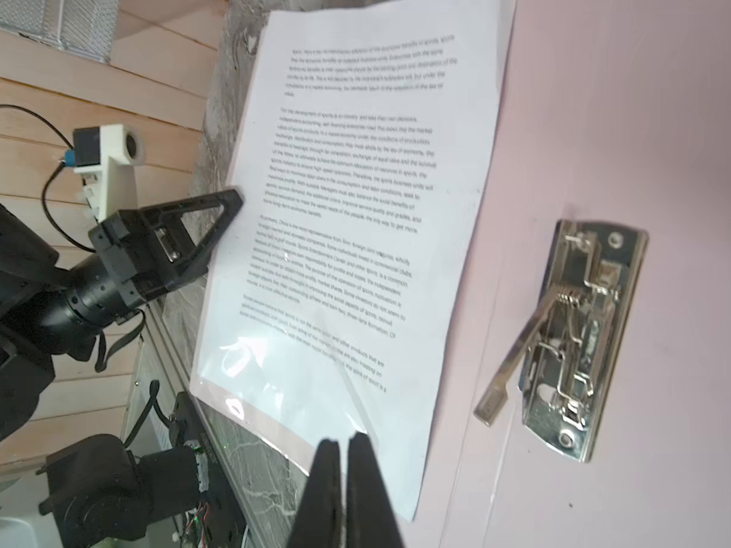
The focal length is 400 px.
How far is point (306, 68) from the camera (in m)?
0.352
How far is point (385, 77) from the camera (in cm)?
28.9
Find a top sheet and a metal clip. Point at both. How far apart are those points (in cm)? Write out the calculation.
Top sheet: pixel (359, 168), depth: about 29.9 cm
Metal clip: pixel (571, 335), depth: about 18.3 cm
Gap across the image: about 12.6 cm
Depth gap = 29.9 - 18.3 = 11.6 cm
Distance = sqrt(gap across the image^2 + depth gap^2) = sqrt(12.6^2 + 11.6^2) = 17.1 cm
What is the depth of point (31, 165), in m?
0.539
